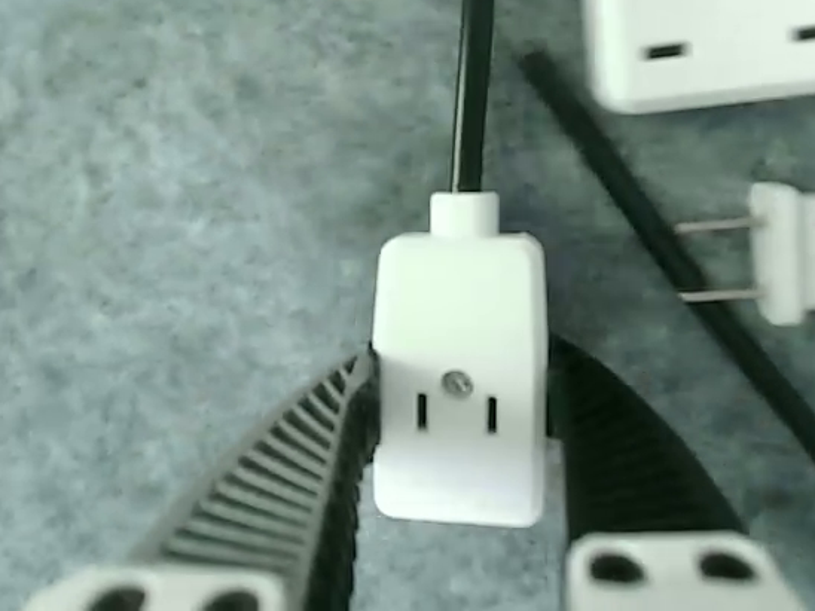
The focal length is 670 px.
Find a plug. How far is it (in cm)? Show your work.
Location: (461, 324)
Opposite edges: (455, 523), (464, 194)
Apparent size = √((464 − 455)² + (523 − 194)²) = 329 px
Real size ≈ 5.5 cm
Depth = focal length × real size ÷ apparent size = 670 × 5.5 ÷ 329 = 11.2 cm
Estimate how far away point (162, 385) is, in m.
0.14
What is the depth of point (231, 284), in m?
0.13
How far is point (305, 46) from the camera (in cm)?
12.5
